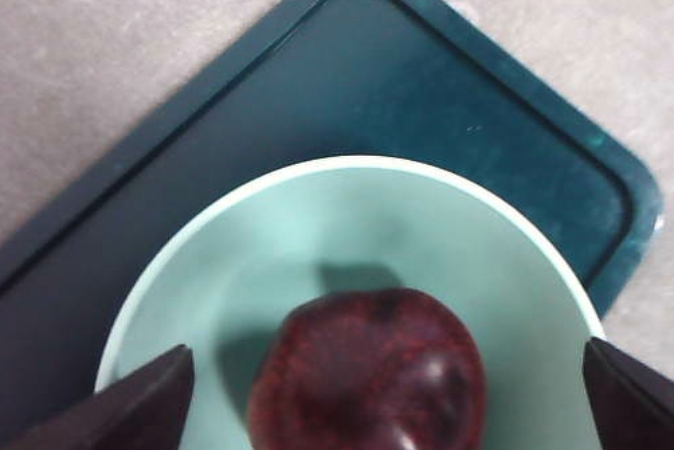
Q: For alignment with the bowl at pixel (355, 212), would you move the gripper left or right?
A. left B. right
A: A.
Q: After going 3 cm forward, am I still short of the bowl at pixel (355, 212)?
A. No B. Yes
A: B.
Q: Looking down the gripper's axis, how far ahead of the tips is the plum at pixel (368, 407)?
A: 0.8 cm
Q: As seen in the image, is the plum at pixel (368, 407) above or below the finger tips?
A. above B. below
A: B.
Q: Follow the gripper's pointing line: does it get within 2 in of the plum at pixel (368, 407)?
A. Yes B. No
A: A.
